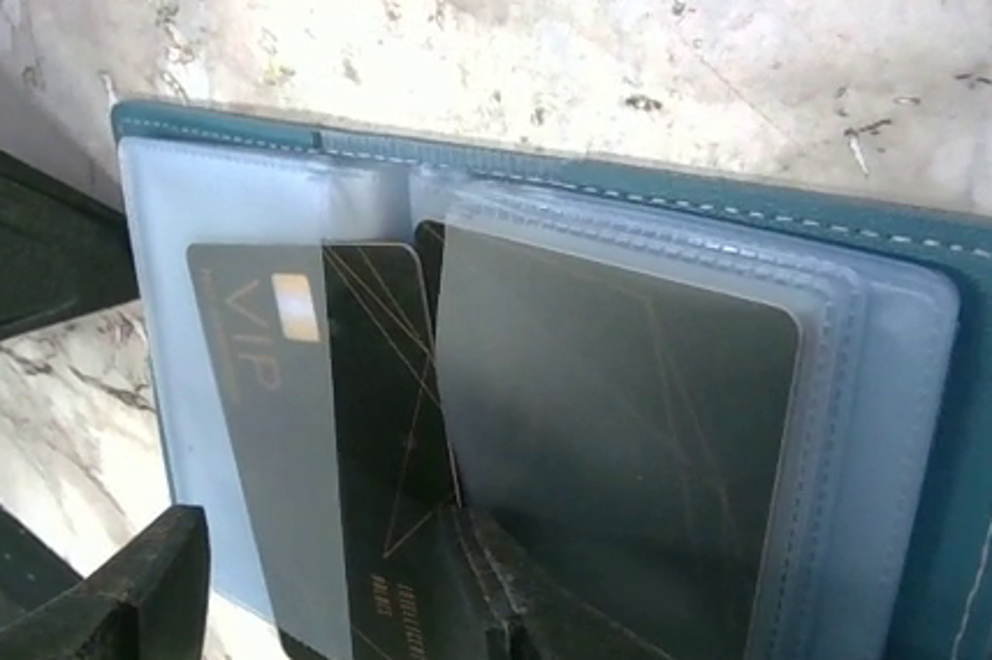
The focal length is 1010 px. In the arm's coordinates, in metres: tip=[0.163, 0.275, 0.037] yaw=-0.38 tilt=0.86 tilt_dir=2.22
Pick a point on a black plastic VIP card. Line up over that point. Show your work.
Black plastic VIP card: at (318, 316)
Spot straight below the gripper: (396, 486)
Offset right in the picture ≈ -0.015 m
Offset up in the picture ≈ 0.025 m
Picture right, in the arm's axes = (cos(yaw), sin(yaw)) = (cos(-0.38), sin(-0.38)) = (0.929, -0.371)
Picture up, in the arm's axes = (-sin(yaw), cos(yaw)) = (0.371, 0.929)
Move = offset right × picture right + offset up × picture up = -0.015 × (0.929, -0.371) + 0.025 × (0.371, 0.929) = (-0.005, 0.029) m
Target = tip + move = (0.163, 0.275) + (-0.005, 0.029) = (0.158, 0.304) m
Length of the move = √((-0.005)² + 0.029²) = 0.029 m
Already lined up (within 0.02 m)? 0.029 ≥ 0.02, so no
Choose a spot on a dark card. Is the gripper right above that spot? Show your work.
Dark card: at (613, 367)
Spot straight below the gripper: (396, 486)
Offset right in the picture ≈ 0.035 m
Offset up in the picture ≈ 0.032 m
Picture right, in the arm's axes = (cos(yaw), sin(yaw)) = (cos(-0.38), sin(-0.38)) = (0.929, -0.371)
Picture up, in the arm's axes = (-sin(yaw), cos(yaw)) = (0.371, 0.929)
Move = offset right × picture right + offset up × picture up = 0.035 × (0.929, -0.371) + 0.032 × (0.371, 0.929) = (0.044, 0.017) m
Target = tip + move = (0.163, 0.275) + (0.044, 0.017) = (0.207, 0.292) m
Length of the move = √(0.044² + 0.017²) = 0.047 m
Lined up (within 0.02 m)? 0.047 ≥ 0.02, so no
